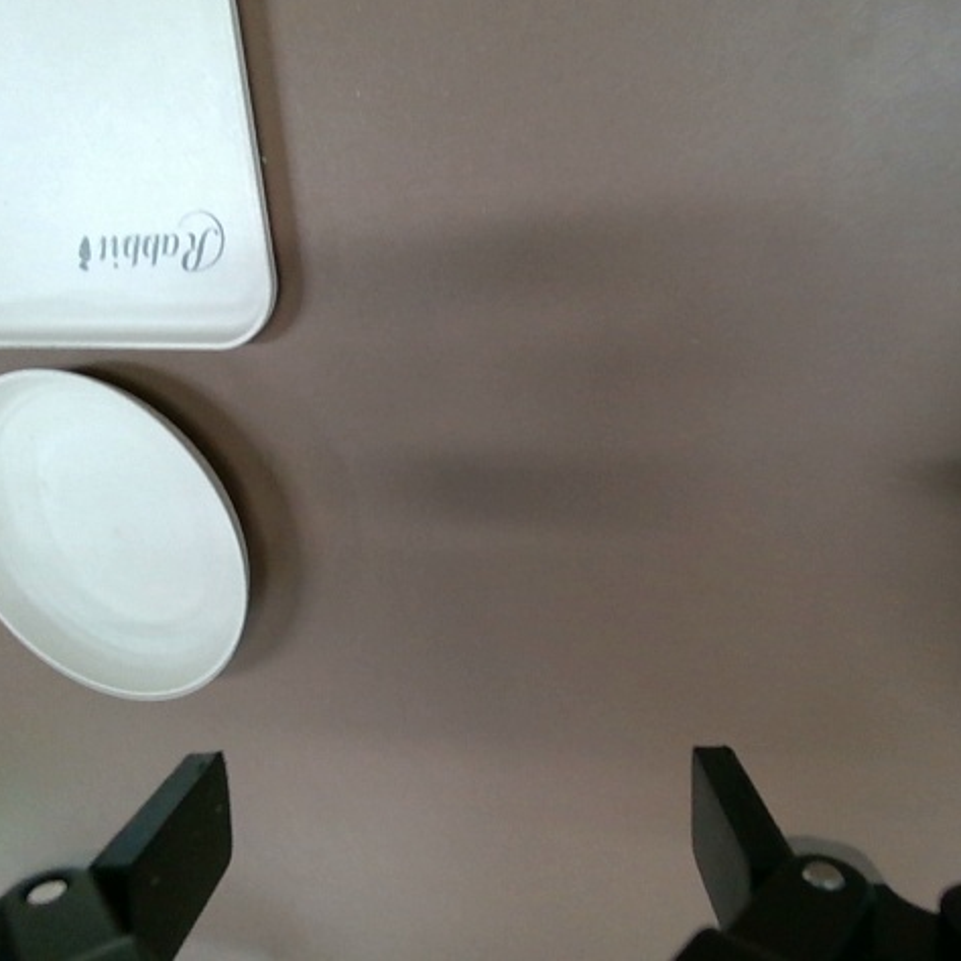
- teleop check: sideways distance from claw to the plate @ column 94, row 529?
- Best guess: 231 millimeters to the left.
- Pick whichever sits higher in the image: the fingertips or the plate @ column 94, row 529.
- In the image, the plate @ column 94, row 529 appears higher than the fingertips.
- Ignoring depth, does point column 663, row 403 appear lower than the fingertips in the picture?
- No.
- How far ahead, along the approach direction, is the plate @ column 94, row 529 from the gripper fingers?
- About 296 millimeters along the axis.
